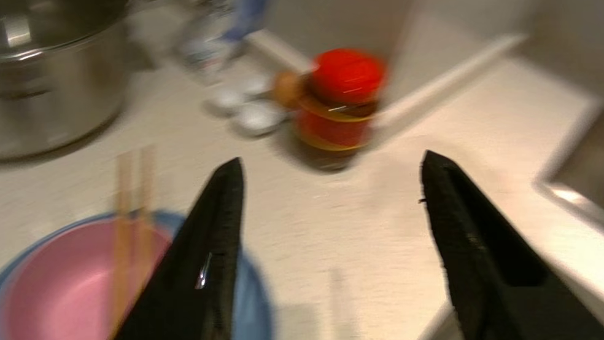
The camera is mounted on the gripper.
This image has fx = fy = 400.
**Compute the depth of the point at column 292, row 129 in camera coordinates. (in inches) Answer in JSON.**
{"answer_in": 18.8}

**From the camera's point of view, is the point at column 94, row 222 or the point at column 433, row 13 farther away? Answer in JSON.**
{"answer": "point at column 433, row 13"}

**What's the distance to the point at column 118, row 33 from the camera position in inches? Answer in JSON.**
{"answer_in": 14.6}

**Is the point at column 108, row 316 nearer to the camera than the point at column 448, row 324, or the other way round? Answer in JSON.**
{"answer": "point at column 108, row 316"}

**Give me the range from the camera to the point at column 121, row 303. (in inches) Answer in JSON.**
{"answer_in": 10.8}

